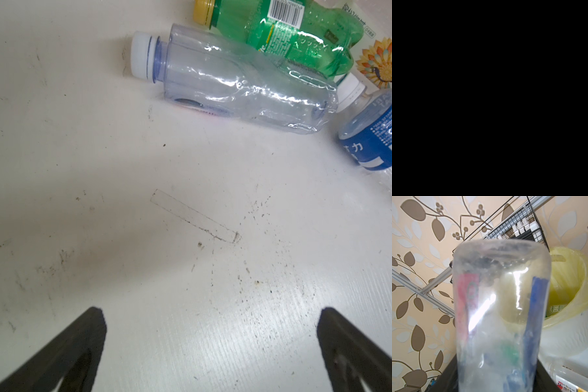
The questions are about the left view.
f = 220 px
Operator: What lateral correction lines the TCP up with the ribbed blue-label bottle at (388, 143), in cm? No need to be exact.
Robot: 16 cm to the right to line up with the ribbed blue-label bottle at (388, 143).
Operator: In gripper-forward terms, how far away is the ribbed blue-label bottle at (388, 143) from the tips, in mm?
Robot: About 136 mm along the axis.
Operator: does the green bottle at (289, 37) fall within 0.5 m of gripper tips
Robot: Yes.
